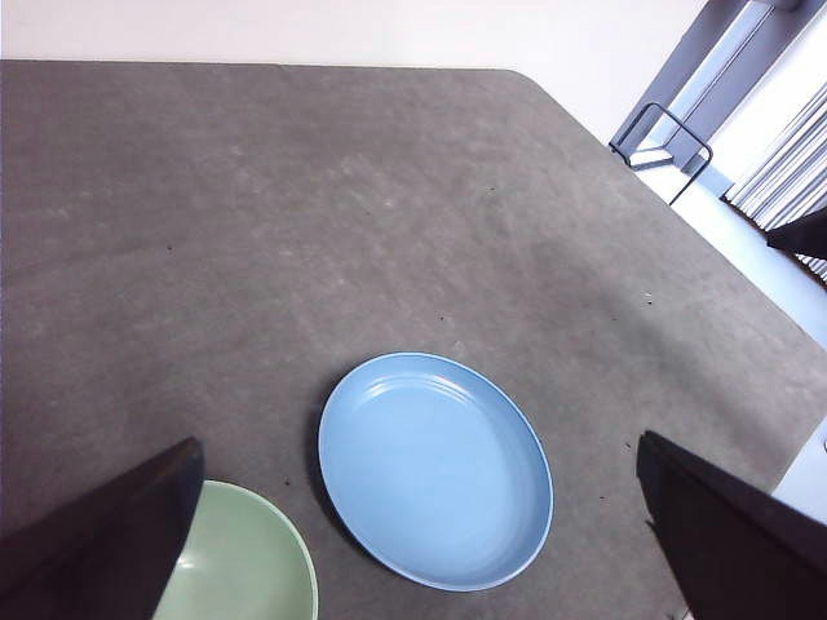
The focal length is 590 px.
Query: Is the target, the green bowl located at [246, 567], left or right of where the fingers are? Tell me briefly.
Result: Left, judging by the image.
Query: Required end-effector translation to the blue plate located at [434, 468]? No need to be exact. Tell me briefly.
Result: 1 cm right, 21 cm down and 29 cm forward, gripper frame.
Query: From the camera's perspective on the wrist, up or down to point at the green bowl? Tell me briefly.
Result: Down, in the image.
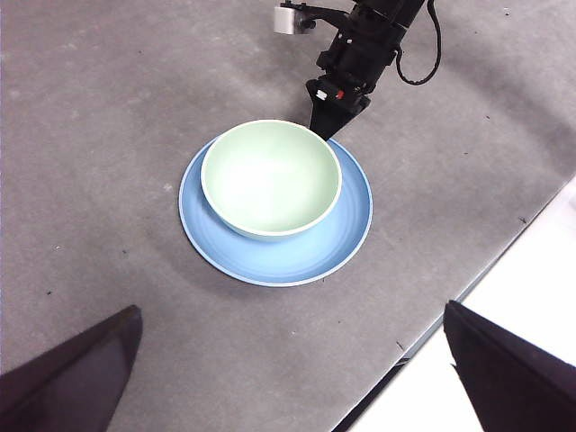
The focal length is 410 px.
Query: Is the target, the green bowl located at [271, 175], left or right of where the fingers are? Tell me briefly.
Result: Left, judging by the image.
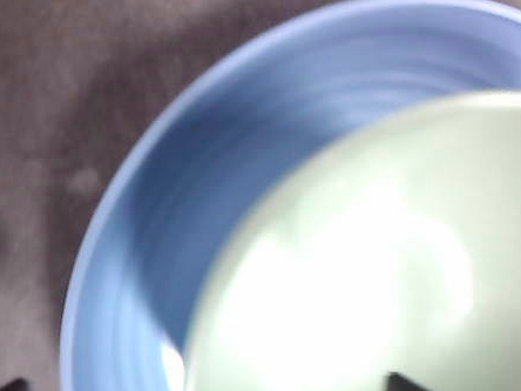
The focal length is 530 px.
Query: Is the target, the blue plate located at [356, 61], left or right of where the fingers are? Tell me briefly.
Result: Right, judging by the image.
